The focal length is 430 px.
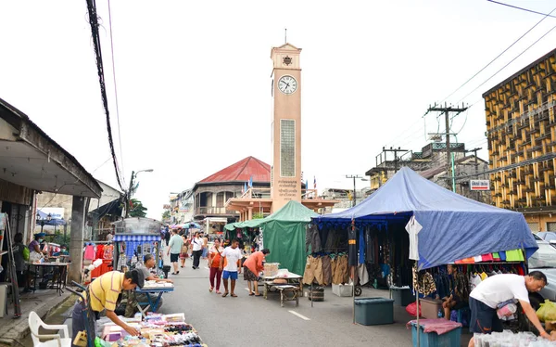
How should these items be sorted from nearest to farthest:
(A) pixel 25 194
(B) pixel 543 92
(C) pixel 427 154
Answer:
1. (A) pixel 25 194
2. (B) pixel 543 92
3. (C) pixel 427 154

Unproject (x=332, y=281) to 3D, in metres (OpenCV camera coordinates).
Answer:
(1.58, 3.14, 12.50)

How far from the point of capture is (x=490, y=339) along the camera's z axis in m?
5.43

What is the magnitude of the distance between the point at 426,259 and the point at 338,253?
5108mm

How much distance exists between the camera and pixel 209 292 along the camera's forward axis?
14172 mm

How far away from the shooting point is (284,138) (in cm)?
3048

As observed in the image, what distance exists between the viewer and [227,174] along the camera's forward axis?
64.6 meters

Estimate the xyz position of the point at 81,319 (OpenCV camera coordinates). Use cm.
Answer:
(-244, 181, 533)

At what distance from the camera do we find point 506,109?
106 feet

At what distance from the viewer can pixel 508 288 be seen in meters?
5.84

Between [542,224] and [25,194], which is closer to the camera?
[25,194]

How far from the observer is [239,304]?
11945 mm

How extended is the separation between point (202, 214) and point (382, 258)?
52.2 meters

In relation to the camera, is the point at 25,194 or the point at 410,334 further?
the point at 25,194

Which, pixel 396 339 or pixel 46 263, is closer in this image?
pixel 396 339

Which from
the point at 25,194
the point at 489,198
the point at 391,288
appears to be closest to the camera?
the point at 391,288

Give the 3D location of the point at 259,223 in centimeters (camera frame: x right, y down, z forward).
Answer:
(-83, 217, 1877)

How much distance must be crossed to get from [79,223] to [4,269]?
2729 millimetres

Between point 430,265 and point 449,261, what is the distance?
0.43 m

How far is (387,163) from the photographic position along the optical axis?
52.8 metres

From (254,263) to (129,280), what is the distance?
8.23m

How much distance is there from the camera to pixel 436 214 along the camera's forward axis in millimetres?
7984

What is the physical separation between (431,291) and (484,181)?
2180 centimetres
